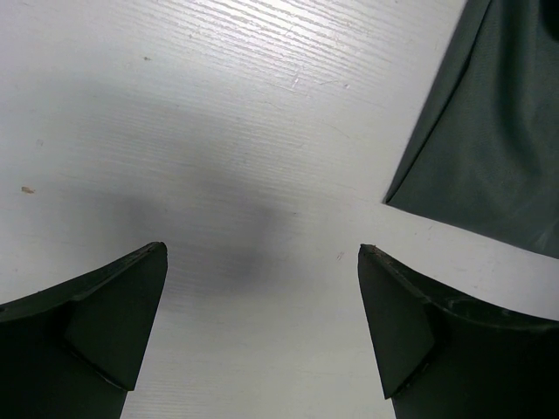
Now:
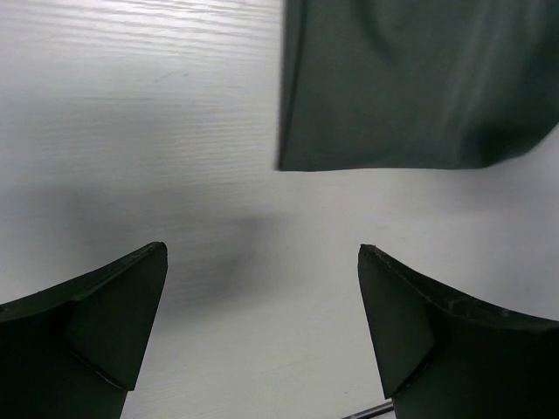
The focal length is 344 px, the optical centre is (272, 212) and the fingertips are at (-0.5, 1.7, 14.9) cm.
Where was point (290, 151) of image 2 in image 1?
[402, 189]
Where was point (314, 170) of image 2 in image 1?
[416, 213]
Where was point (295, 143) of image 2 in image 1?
[409, 184]
